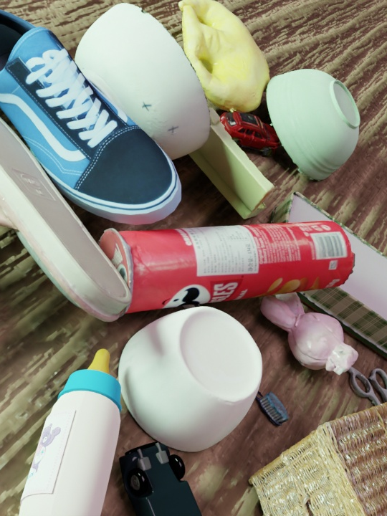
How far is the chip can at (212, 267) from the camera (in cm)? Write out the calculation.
Edge pixels: (116, 270), (354, 260)
Physical span across the view ≈ 21.5 cm
Span in the image = √((354 − 116)² + (270 − 260)²) = 238 px
Focal length ≈ 660 px
Distance = focal length × physical span ÷ span in the image = 660 × 21.5 ÷ 238 = 59.6 cm
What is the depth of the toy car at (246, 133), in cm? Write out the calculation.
Edge pixels: (221, 113), (275, 149)
Physical span across the view ≈ 8.0 cm
Span in the image = √((275 − 221)² + (149 − 113)²) = 65 px
Distance = focal length × physical span ÷ span in the image = 660 × 8.0 ÷ 65 = 81.2 cm
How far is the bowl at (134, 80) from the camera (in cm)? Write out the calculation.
Edge pixels: (93, 23), (209, 136)
Physical span across the view ≈ 15.4 cm
Span in the image = √((209 − 93)² + (136 − 23)²) = 162 px
Distance = focal length × physical span ÷ span in the image = 660 × 15.4 ÷ 162 = 62.7 cm
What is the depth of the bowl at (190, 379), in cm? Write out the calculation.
Edge pixels: (190, 307), (190, 452)
Physical span across the view ≈ 11.8 cm
Span in the image = 452 − 307 = 145 px
Distance = focal length × physical span ÷ span in the image = 660 × 11.8 ÷ 145 = 53.7 cm
